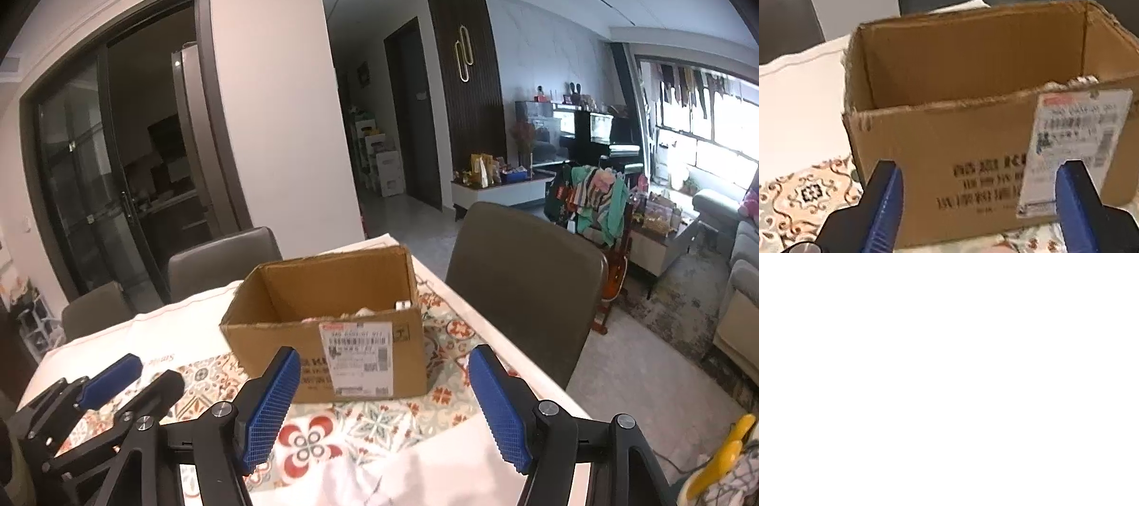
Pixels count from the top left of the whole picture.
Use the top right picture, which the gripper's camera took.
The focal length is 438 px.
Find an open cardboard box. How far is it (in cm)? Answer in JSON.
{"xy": [977, 147], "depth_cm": 29.8}
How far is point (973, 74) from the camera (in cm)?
43.2
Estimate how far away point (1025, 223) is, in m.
0.35
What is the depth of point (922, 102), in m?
0.44
